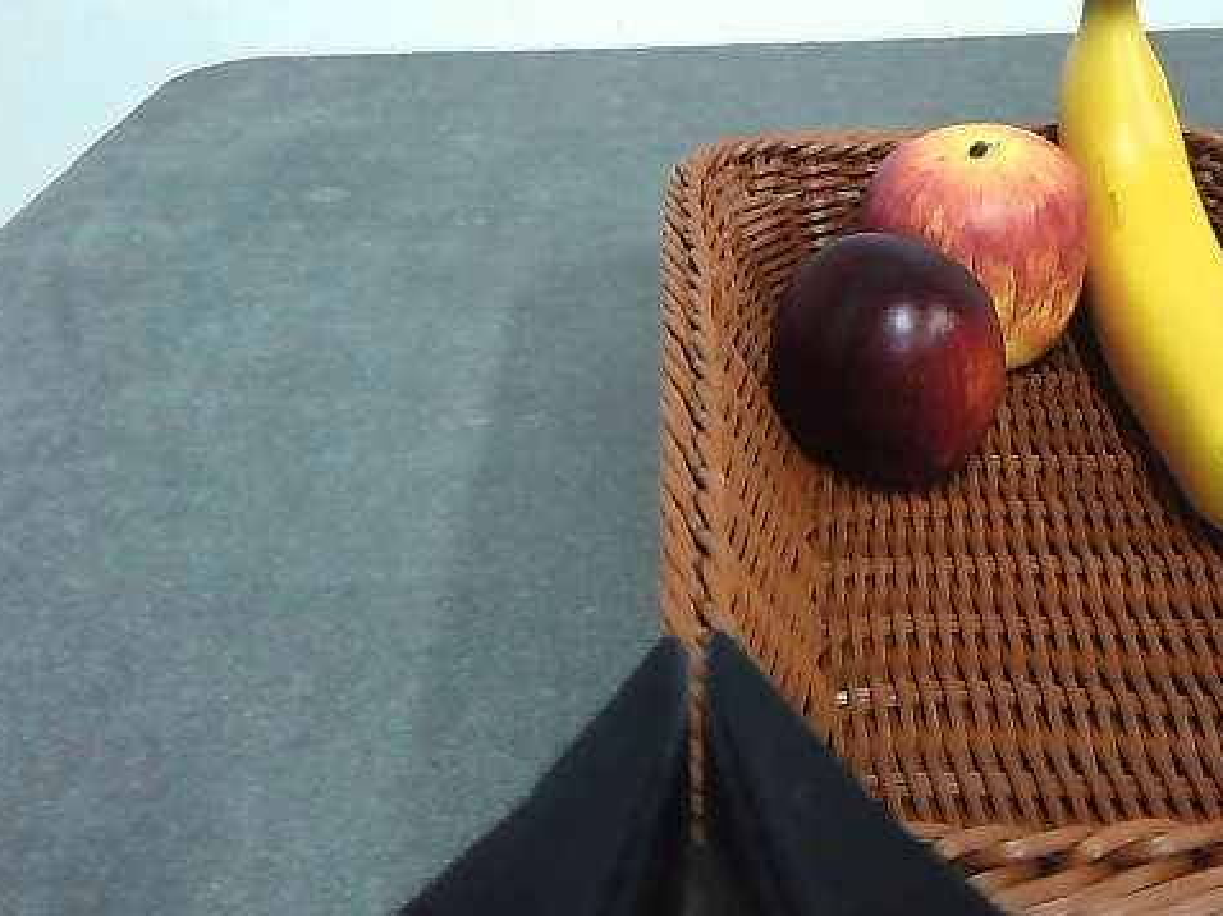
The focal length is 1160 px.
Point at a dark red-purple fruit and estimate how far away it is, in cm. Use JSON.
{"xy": [886, 344], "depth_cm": 29.3}
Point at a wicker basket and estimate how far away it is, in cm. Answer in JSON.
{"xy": [1170, 735], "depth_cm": 25.1}
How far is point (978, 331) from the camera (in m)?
0.300
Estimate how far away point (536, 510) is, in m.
0.332
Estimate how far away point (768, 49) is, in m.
0.698
